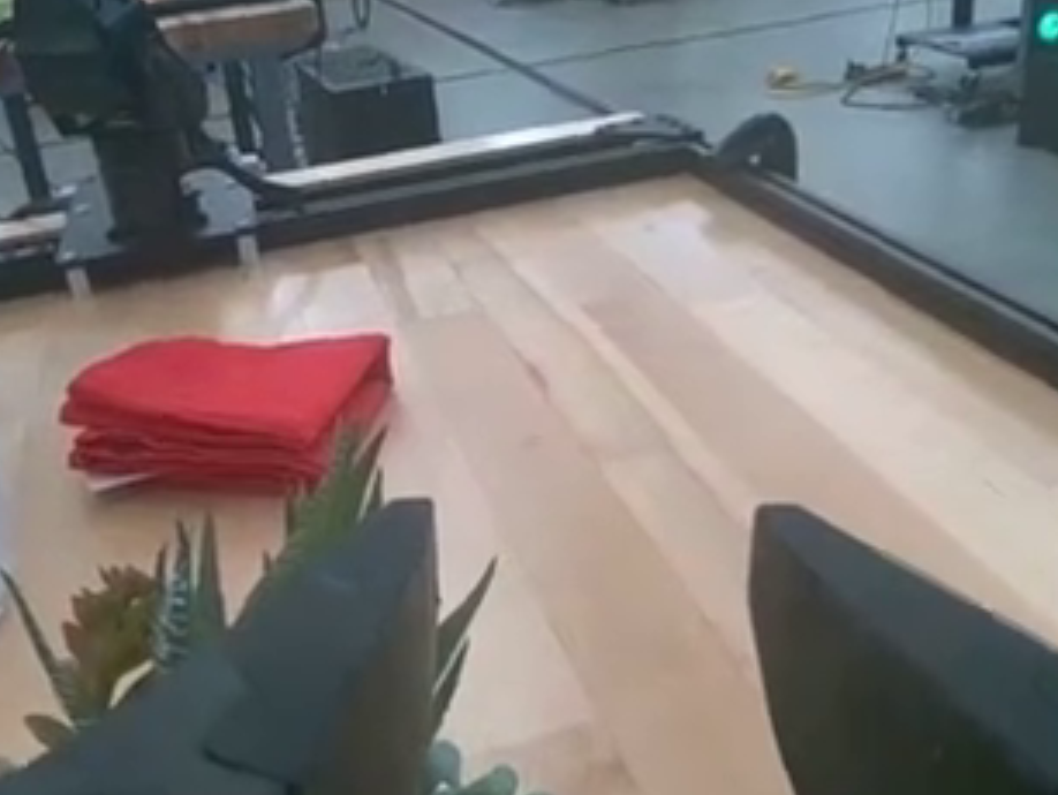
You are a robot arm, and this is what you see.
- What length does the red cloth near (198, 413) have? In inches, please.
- 5.5 inches
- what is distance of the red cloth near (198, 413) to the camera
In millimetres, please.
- 474 millimetres
